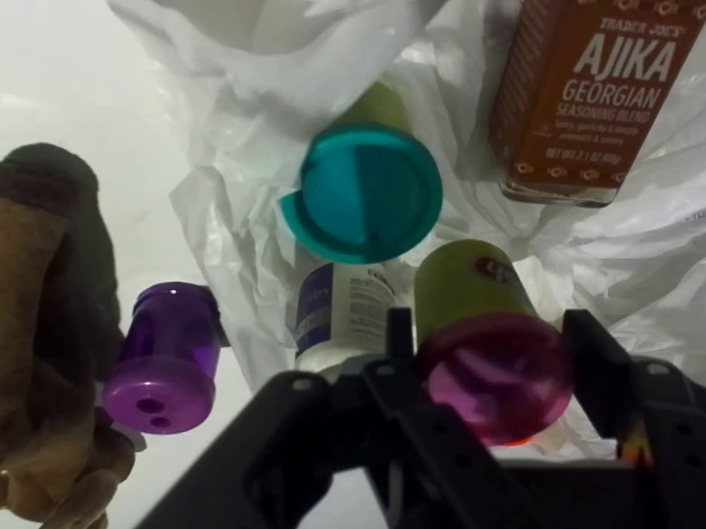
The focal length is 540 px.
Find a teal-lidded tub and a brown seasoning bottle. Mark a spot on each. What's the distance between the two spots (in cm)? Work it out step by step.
Teal-lidded tub: at (368, 191), depth ~ 16.9 cm
Brown seasoning bottle: at (594, 102), depth ~ 17.2 cm
Offset in the image plane ~ 7.7 cm
Depth offset = 17.2 - 16.9 = 0.3 cm
Distance = sqrt(offset in the image plane**2 + depth offset**2) = sqrt(7.7**2 + 0.3**2) = 7.7 cm
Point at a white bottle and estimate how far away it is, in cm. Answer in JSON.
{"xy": [345, 313], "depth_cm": 22.0}
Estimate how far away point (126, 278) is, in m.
0.256
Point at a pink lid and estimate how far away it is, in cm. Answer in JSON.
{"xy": [499, 378], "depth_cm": 13.6}
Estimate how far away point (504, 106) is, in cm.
19.4
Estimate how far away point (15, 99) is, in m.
0.193
